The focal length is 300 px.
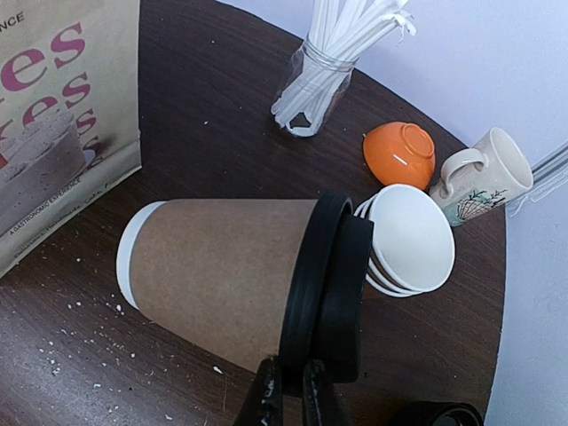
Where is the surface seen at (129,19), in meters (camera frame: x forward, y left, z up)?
(0.131, 0.090, 0.109)

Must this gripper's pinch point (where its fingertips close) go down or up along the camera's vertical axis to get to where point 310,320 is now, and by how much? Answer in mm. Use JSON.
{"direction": "up", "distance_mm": 23}

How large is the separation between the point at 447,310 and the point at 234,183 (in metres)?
0.31

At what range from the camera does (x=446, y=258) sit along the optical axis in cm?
21.8

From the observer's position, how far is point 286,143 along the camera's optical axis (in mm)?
371

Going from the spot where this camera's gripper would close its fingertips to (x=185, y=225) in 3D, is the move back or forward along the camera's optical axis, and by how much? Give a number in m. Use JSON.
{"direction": "forward", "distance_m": 0.025}

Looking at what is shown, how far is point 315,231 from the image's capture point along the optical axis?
0.304 ft

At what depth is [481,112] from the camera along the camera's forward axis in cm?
46.6

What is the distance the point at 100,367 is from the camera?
203mm

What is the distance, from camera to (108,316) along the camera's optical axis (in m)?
0.23

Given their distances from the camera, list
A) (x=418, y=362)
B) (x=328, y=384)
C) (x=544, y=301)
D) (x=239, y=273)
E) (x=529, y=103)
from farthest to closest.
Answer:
(x=529, y=103), (x=544, y=301), (x=418, y=362), (x=239, y=273), (x=328, y=384)

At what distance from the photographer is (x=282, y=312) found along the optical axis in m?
0.09

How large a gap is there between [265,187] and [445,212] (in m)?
0.25

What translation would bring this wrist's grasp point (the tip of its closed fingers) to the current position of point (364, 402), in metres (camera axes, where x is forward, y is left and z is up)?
(0.168, -0.077, -0.142)

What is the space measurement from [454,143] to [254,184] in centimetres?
41.2

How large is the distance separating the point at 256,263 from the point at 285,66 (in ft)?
1.39

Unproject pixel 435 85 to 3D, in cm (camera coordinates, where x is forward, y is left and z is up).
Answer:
(47.5, -27.0, 22.9)

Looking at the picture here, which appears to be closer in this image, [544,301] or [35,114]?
[35,114]

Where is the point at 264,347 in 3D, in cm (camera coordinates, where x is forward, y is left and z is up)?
(9.1, 0.8, -4.4)

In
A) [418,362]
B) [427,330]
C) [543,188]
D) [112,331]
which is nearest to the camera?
[112,331]

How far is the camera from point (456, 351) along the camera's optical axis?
0.32m

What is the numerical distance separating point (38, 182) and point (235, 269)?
18.8cm

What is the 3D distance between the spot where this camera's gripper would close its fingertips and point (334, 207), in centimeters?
5.8

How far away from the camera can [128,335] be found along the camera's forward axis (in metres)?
0.23

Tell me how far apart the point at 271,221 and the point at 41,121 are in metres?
0.16

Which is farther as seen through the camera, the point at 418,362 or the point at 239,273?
the point at 418,362

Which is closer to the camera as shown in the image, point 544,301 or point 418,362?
point 418,362
